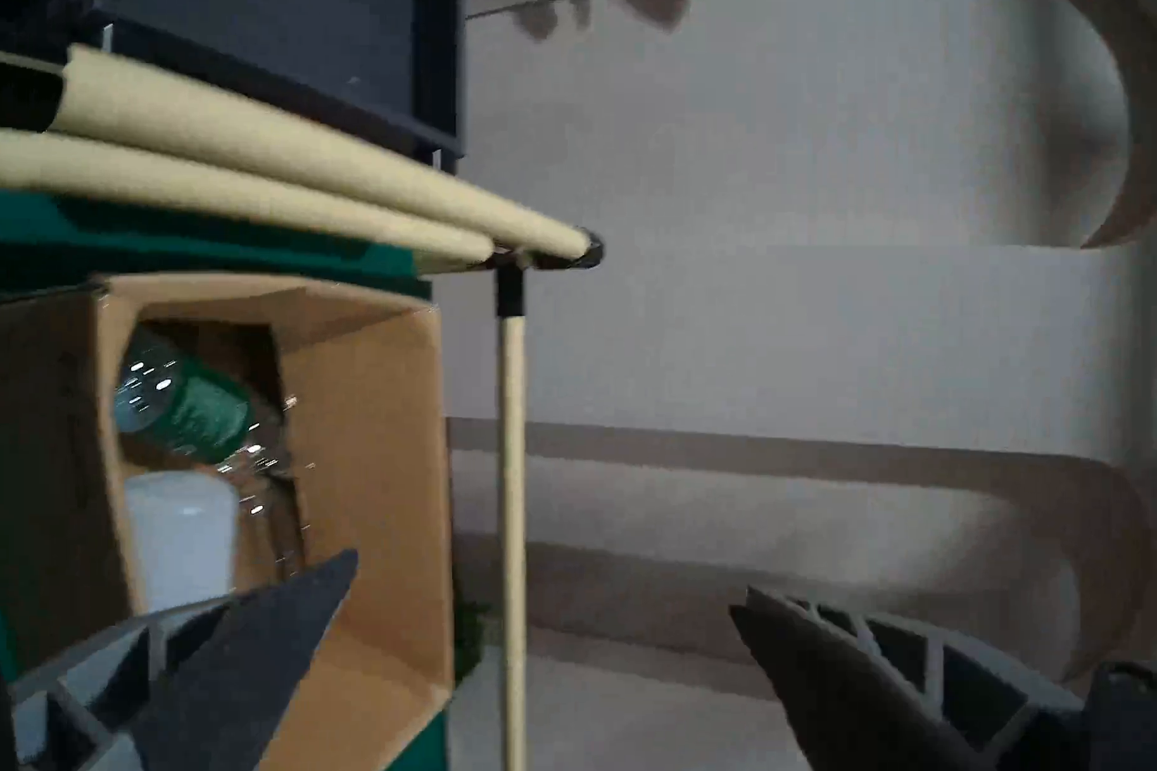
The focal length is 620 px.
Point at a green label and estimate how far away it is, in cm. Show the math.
Position in the image: (207, 419)
Opposite edges: (184, 454), (225, 376)
Apparent span = √((225 - 184)² + (454 - 376)²) = 88 px
True span ≈ 5.5 cm
Depth = focal length · true span / apparent span = 620 · 5.5 / 88 = 38.8 cm
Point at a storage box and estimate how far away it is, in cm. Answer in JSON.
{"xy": [353, 354], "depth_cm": 43.2}
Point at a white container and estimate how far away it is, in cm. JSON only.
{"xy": [184, 515], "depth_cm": 34.3}
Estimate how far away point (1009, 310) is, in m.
1.391
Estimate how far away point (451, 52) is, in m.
0.550
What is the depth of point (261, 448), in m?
0.439
